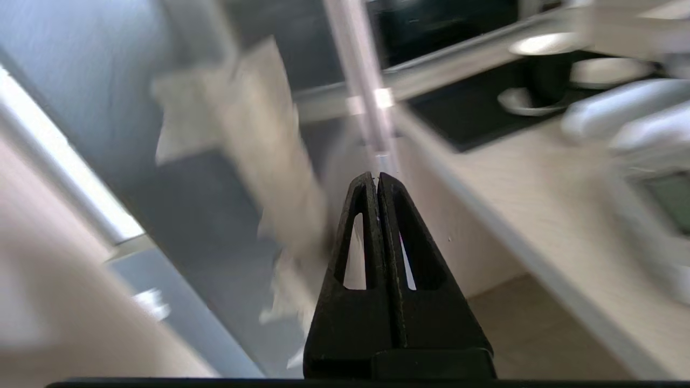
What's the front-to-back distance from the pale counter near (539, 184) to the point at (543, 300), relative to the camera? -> Along the depth axis, the point at (543, 300) lies beyond the pale counter near (539, 184) by 76.2 centimetres.
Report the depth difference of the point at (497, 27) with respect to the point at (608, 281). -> Taking the point at (608, 281) as the reference, the point at (497, 27) is farther away by 54.4 centimetres.
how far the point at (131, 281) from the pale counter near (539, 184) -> The straight-line distance between the point at (131, 281) and the pale counter near (539, 184) is 78.3 centimetres.
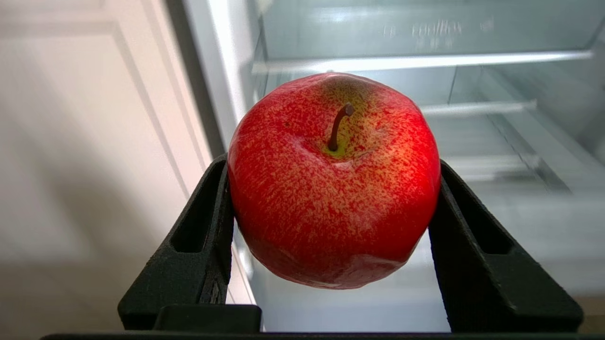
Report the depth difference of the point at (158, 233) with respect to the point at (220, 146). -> Taking the point at (220, 146) as the reference, the point at (158, 233) is farther away by 14.9 centimetres.
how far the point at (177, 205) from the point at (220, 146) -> The straight-line distance between the point at (177, 205) and the point at (220, 146) is 17.8 centimetres.
